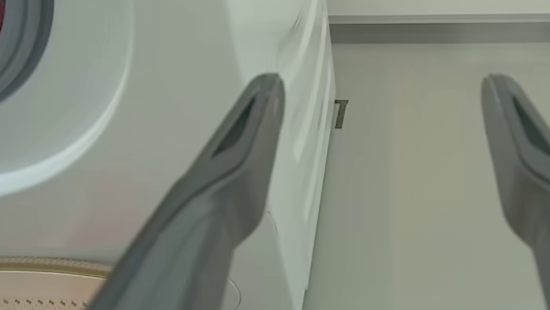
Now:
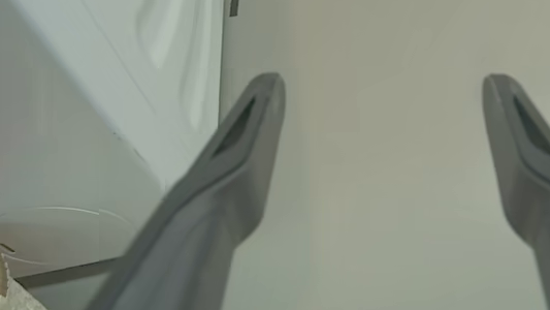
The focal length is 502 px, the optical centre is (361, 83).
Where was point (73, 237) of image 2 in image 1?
hidden
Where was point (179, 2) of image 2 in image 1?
[311, 113]
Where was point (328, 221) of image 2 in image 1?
out of view
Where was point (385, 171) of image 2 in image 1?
[461, 295]
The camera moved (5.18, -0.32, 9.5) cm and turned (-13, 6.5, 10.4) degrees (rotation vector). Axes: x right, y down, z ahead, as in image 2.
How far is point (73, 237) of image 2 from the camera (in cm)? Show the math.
In image 1: hidden, so can't triangulate
Estimated depth ≈ 41.9 cm
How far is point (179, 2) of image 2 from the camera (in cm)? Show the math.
In image 1: (311, 113)
Lens distortion: small
With the camera's turn undone = (311, 113) rotated by (13, -6.5, -10.4) degrees = (248, 12)
Shift in x = 248 − 179 = 69 px
Pixels from centre = 248 − 361 = -113 px
Depth = (focal length × move right − pixels from centre × move ahead) / shift = (502 × 5.18 − (-113) × 9.5) / 69 = (2600.36 − (-1073.5)) / 69 = 3673.86 / 69 = 53.2 cm
